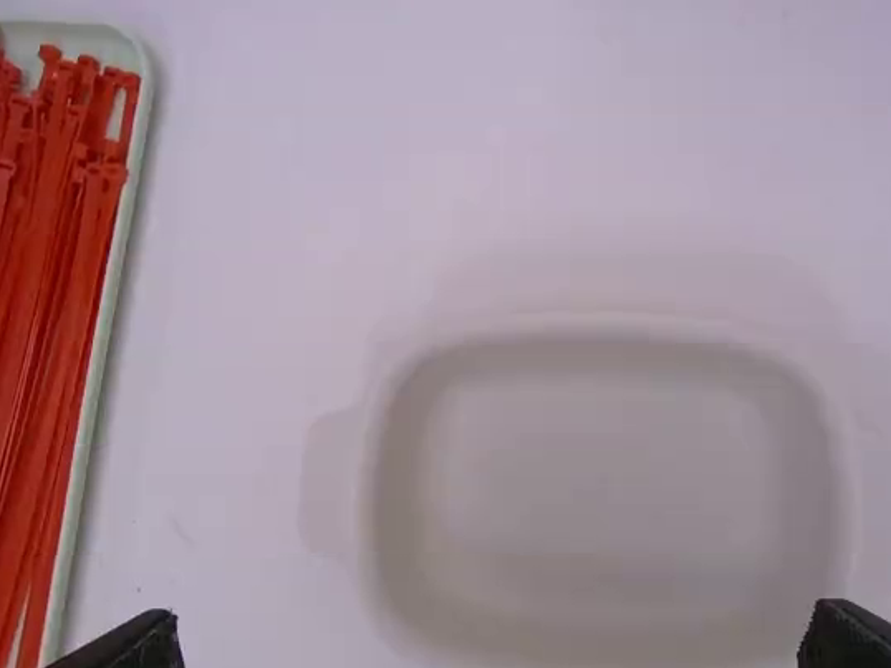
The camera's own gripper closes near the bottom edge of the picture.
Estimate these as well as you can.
Please estimate the fingertips' distance from the dish seen at x=598, y=479. Use centimeters. Leave out the unit.

20.3

